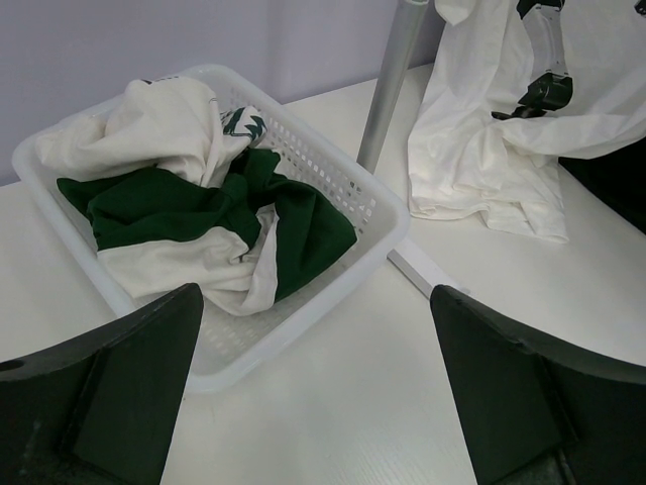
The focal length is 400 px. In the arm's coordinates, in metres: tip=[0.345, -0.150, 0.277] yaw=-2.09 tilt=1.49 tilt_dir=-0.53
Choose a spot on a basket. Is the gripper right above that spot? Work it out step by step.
Basket: at (234, 344)
Going straight down, the gripper lands at: (305, 433)
Gap right in the picture ≈ -0.075 m
Gap up in the picture ≈ 0.080 m
Picture right, in the arm's axes = (cos(yaw), sin(yaw)) = (cos(-2.09), sin(-2.09)) = (-0.496, -0.868)
Picture up, in the arm's axes = (-sin(yaw), cos(yaw)) = (0.868, -0.496)
Move = gap right * picture right + gap up * picture up = -0.075 * (-0.496, -0.868) + 0.080 * (0.868, -0.496) = (0.107, 0.025) m
Target = tip + move = (0.345, -0.150) + (0.107, 0.025) = (0.452, -0.125) m
Length of the move = sqrt(0.107^2 + 0.025^2) = 0.110 m
Lined up (within 0.02 m)? 0.110 >= 0.02, so no
